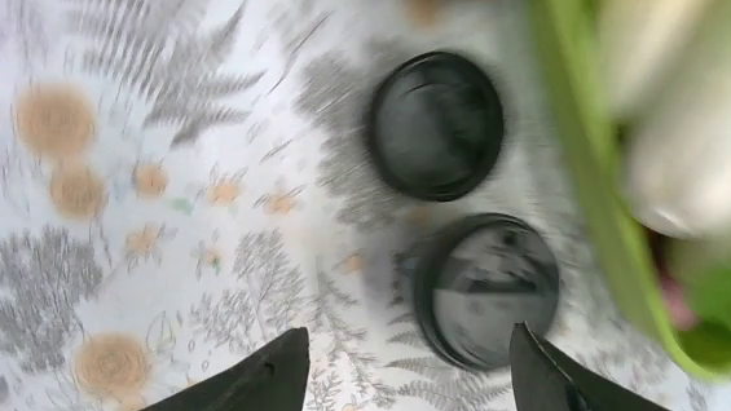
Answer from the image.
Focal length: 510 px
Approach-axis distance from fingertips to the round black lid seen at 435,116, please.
I'd say 20.7 cm.
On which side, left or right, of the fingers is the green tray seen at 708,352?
Right, that's it.
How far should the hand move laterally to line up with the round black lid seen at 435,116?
1.4 cm to the right, more or less.
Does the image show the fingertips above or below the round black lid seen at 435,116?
In the image, the fingertips are below the round black lid seen at 435,116.
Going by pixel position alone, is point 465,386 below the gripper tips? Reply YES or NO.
YES.
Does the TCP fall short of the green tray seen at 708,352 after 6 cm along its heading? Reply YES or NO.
YES
